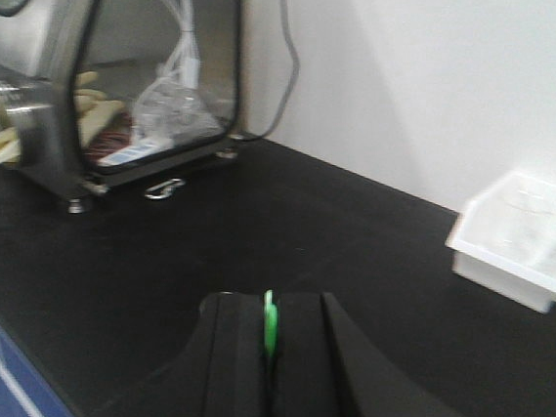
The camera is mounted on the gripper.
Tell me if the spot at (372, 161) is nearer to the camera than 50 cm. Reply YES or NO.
NO
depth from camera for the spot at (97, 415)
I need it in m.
Looks like 0.489 m.
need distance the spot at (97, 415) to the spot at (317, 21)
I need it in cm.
Looks like 85.0 cm.
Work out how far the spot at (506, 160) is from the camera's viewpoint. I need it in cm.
86.0 cm or so.
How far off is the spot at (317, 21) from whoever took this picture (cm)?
Somewhere near 102.4 cm.
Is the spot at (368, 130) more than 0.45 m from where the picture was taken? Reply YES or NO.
YES
